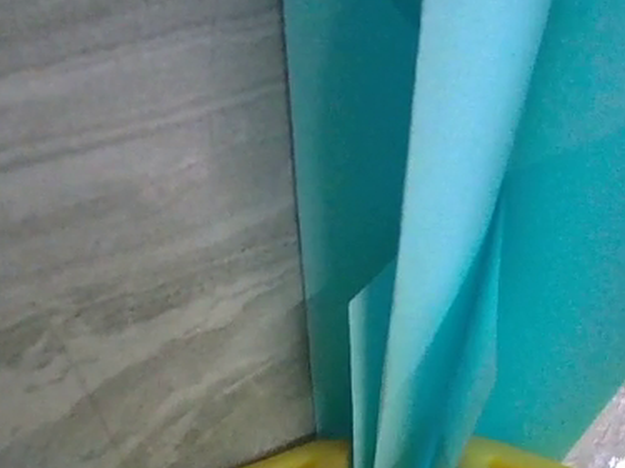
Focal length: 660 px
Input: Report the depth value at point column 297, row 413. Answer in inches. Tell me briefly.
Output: From the viewpoint of this photo, point column 297, row 413 is 3.5 in away.
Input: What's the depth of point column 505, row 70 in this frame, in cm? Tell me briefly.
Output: Relative to the camera, point column 505, row 70 sits at a depth of 6.0 cm.
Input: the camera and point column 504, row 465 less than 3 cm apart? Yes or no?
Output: No.
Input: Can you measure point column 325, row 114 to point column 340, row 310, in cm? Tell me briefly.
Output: As the crow flies, point column 325, row 114 to point column 340, row 310 is 2.5 cm.
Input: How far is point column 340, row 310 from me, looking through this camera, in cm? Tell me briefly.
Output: Along the camera's viewing axis, point column 340, row 310 is 8.1 cm out.
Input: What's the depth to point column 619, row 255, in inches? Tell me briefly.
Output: Measured from the camera, point column 619, row 255 is 2.6 in away.
